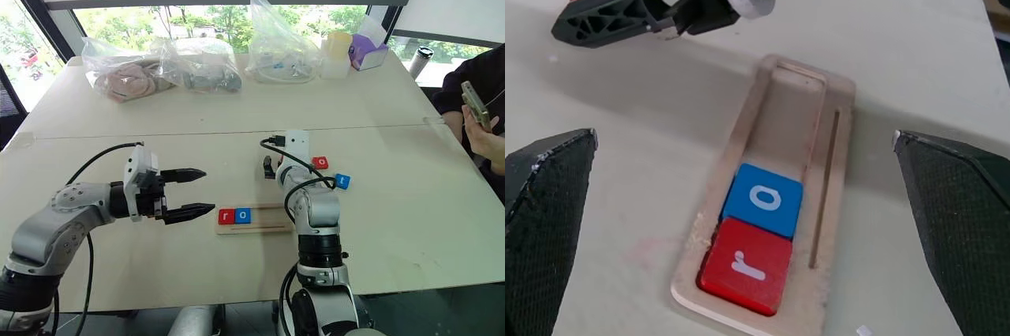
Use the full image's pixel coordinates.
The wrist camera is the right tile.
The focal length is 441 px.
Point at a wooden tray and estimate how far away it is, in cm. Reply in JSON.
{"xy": [790, 167], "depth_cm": 21.9}
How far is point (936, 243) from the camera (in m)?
0.08
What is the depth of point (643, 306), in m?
0.16
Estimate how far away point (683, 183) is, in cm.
20.4
